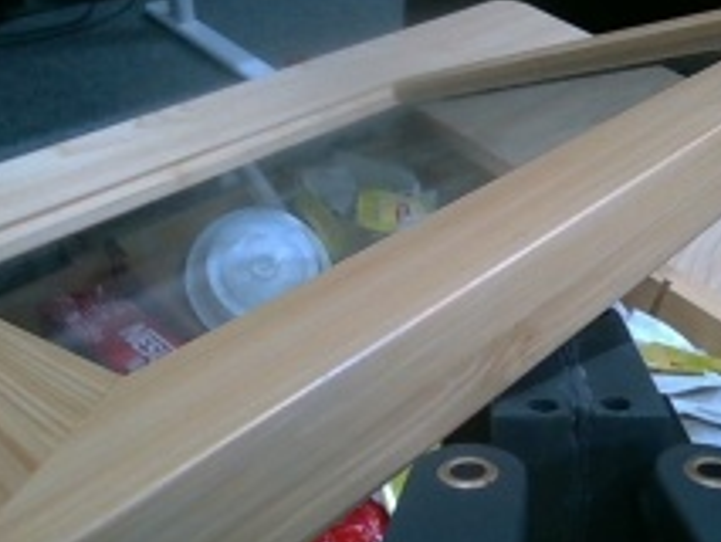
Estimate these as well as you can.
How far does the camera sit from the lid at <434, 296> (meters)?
0.080 meters
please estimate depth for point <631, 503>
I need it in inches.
3.0 inches
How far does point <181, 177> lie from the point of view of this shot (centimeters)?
28.6 centimeters
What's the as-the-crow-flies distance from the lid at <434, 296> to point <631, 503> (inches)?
1.2 inches
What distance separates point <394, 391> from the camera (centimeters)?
7.7 centimeters
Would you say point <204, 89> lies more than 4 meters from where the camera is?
no
